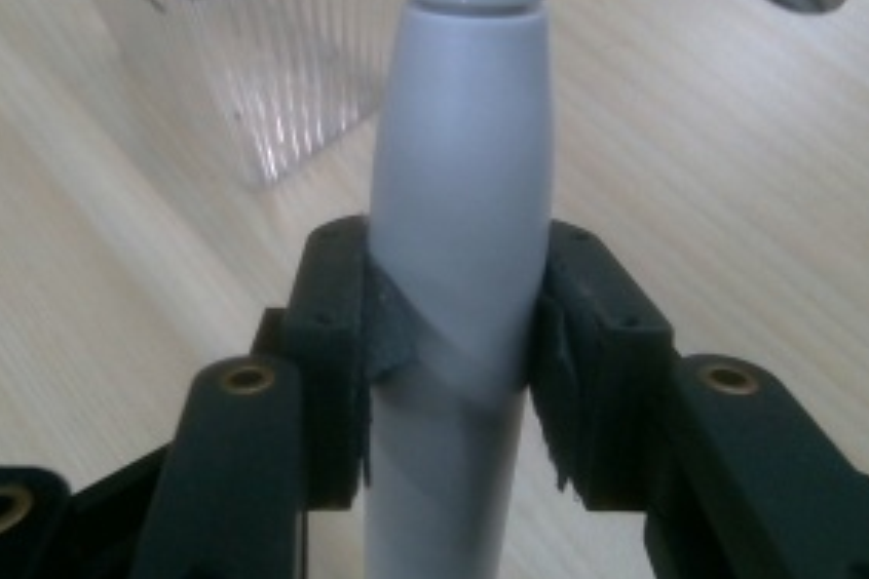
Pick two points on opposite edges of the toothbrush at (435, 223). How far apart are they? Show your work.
Physical span ≈ 2.3 cm
Edge pixels: (371, 223), (546, 225)
Span in pixels = √((546 − 371)² + (225 − 223)²) = 175 px
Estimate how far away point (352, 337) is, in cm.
7.3
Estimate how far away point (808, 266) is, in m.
0.252
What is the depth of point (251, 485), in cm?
5.6
